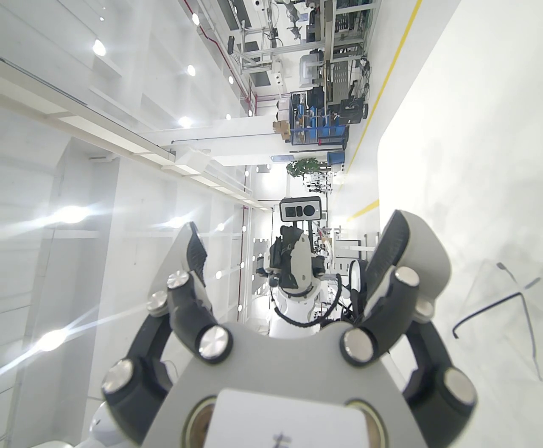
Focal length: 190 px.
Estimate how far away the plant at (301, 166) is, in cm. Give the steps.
True size ≈ 105.9 cm
Endpoints: (287, 171), (318, 162)
Apparent size = √((318 − 287)² + (171 − 162)²) = 32 px
Depth = focal length × true size / apparent size = 190 × 105.9 / 32 = 628.8 cm
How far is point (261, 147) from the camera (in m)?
5.601
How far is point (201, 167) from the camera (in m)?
5.567
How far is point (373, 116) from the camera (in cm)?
290.7
